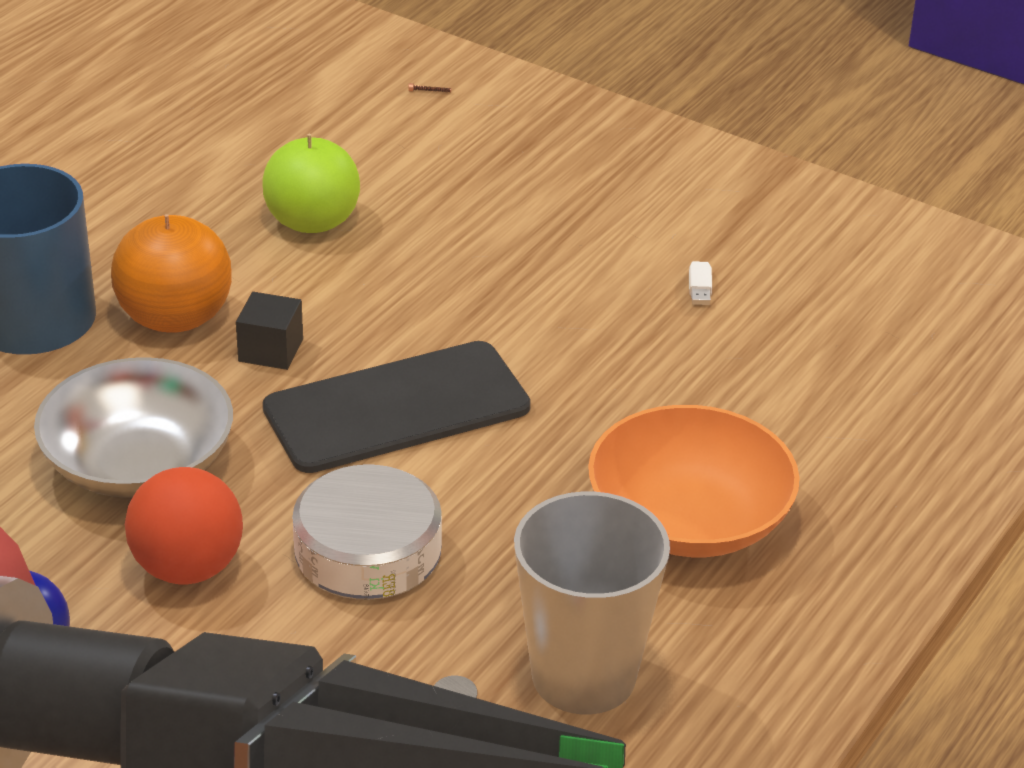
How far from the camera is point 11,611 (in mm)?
928

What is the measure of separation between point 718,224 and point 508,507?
1.089 feet

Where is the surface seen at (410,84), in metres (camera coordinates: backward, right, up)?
(-1.729, -0.076, 0.225)

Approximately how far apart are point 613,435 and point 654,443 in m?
0.03

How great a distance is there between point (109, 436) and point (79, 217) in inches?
5.68

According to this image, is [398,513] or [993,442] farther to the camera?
[993,442]

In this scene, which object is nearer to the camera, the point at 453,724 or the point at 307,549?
the point at 453,724

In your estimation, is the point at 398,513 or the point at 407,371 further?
the point at 407,371

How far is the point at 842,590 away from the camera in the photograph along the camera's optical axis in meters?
1.32

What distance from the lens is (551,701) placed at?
1.25 m

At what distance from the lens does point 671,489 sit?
1.38 metres

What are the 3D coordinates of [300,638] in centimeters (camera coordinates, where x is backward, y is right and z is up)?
(-128.4, -11.8, -14.2)

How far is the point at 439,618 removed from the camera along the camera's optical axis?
129.8cm

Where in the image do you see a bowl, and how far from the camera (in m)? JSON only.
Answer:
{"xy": [699, 475], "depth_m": 1.392}

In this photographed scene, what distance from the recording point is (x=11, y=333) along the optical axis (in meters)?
1.47

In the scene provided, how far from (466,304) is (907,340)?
29.1 centimetres

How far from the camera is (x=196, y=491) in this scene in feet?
4.20

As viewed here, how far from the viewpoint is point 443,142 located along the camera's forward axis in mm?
1679
